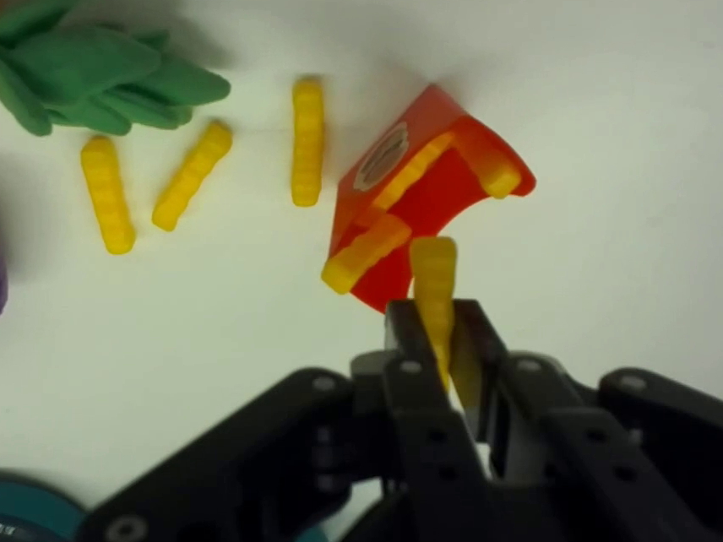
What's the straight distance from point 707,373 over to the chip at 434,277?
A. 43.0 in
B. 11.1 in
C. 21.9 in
B. 11.1 in
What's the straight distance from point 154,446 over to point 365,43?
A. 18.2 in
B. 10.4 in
B. 10.4 in
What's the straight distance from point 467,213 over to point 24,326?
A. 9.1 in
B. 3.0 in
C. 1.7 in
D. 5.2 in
A. 9.1 in
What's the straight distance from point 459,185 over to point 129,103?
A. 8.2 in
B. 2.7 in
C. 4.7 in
C. 4.7 in
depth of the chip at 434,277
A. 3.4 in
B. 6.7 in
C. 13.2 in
B. 6.7 in
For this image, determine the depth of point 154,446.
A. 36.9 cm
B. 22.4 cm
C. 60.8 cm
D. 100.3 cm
A. 36.9 cm
